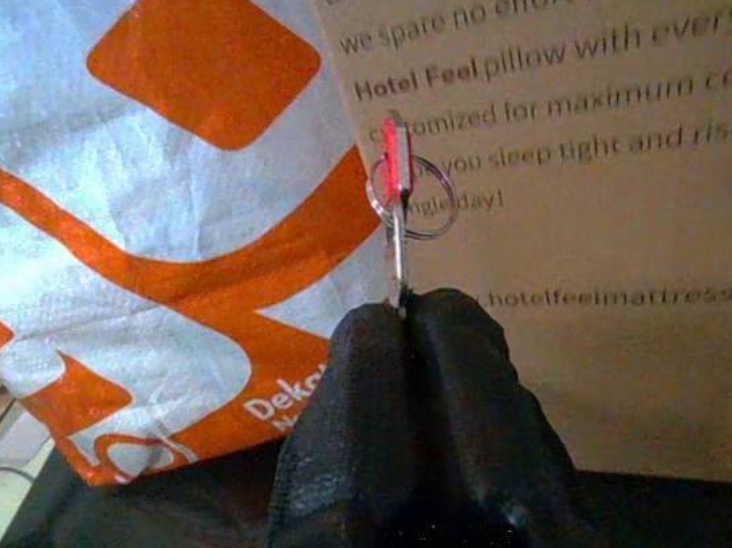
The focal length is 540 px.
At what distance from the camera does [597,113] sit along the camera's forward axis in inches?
5.96

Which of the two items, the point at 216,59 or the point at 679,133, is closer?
the point at 679,133

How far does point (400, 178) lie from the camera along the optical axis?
4.20 inches

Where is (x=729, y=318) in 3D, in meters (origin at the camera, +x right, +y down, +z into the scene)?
(0.124, 0.015, 0.186)

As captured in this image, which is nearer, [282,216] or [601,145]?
[601,145]

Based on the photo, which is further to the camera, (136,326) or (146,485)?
(146,485)

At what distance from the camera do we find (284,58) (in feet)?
0.655

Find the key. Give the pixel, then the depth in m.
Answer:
[396,240], 0.104 m

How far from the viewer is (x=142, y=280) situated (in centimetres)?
24.2

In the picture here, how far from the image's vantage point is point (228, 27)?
188 mm

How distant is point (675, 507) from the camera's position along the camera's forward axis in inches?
9.84

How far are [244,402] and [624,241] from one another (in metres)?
0.203

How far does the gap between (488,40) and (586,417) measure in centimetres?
17.0

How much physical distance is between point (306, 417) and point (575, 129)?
12.6 centimetres

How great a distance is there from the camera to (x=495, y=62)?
150 millimetres

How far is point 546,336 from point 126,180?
178 millimetres

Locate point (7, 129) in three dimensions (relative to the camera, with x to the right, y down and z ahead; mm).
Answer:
(-138, -56, 206)

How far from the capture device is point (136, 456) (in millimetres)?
323
